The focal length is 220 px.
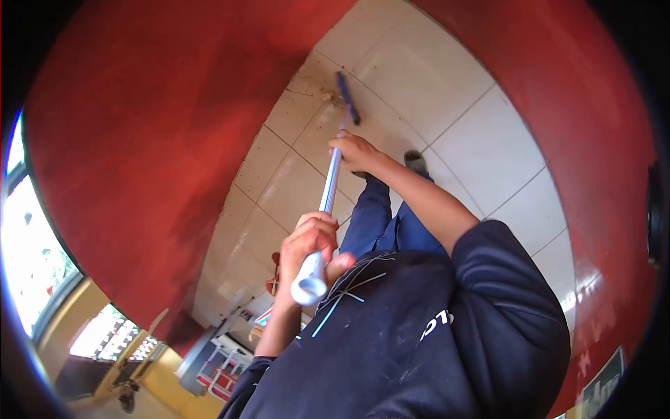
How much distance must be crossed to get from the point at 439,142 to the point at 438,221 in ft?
2.876

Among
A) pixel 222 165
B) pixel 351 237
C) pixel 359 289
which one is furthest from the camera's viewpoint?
pixel 222 165

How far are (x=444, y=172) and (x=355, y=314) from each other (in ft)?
3.464

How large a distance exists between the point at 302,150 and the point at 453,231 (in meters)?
1.147

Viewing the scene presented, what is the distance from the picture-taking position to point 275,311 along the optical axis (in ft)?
0.929

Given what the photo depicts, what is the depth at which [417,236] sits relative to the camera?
49.6 cm

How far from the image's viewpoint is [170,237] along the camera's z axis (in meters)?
1.118

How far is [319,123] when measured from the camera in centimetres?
120.8

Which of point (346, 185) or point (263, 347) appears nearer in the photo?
point (263, 347)

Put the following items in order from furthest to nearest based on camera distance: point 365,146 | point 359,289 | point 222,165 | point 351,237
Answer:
1. point 222,165
2. point 351,237
3. point 365,146
4. point 359,289

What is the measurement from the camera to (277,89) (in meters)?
1.120

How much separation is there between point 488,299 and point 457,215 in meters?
0.218

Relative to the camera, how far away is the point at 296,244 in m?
0.241

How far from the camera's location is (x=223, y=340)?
2201mm

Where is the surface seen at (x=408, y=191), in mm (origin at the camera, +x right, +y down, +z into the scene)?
(141, -45, 394)

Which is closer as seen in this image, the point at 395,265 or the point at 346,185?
the point at 395,265

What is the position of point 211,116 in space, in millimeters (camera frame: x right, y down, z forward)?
(-567, -448, 788)

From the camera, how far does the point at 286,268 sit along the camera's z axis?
0.249 meters

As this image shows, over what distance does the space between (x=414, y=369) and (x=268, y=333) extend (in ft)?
0.841

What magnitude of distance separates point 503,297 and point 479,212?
1210mm

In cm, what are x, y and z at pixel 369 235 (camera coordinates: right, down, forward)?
(11.2, 6.6, 68.5)

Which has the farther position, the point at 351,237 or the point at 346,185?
the point at 346,185

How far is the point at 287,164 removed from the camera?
417.2 cm
